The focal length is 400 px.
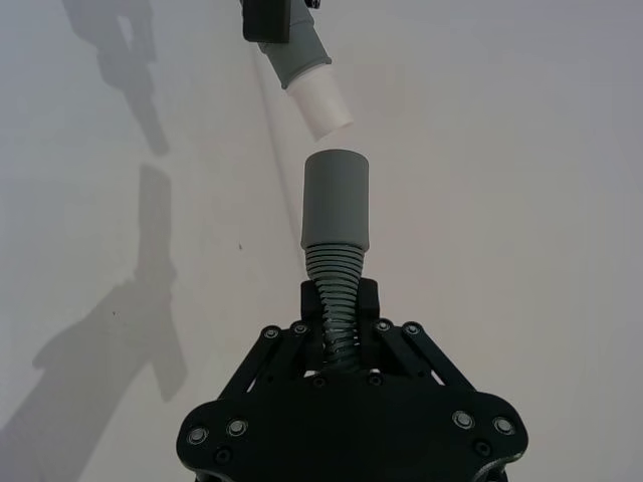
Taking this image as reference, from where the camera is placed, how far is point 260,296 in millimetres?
335

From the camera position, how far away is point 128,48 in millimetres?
261

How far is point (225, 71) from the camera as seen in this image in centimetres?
36.8

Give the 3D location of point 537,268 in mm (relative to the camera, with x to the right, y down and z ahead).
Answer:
(239, 31, 439)

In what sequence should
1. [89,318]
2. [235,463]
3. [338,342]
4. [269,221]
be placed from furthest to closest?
[269,221], [89,318], [338,342], [235,463]

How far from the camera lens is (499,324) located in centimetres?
44.3

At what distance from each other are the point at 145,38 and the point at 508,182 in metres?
0.385

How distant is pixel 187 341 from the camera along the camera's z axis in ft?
0.827

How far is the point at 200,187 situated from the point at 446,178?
286 millimetres

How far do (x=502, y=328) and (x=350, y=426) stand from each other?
0.390 metres

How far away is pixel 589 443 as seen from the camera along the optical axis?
0.424 m

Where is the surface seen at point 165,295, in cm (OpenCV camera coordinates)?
(-9.8, 3.4, 24.5)

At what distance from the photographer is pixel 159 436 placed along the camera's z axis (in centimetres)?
21.9

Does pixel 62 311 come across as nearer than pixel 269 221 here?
Yes

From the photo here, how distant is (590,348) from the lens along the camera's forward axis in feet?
1.398

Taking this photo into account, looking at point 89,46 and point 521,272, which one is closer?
point 89,46

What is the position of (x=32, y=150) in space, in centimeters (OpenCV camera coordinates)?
(-14.2, -4.5, 19.1)

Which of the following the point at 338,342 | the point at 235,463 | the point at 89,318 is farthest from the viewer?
the point at 89,318

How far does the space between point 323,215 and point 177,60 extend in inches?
8.58

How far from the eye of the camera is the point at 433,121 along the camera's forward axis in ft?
1.510

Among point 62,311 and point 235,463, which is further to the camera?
point 62,311

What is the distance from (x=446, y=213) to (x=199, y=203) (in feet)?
0.936

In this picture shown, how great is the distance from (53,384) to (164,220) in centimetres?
11.3
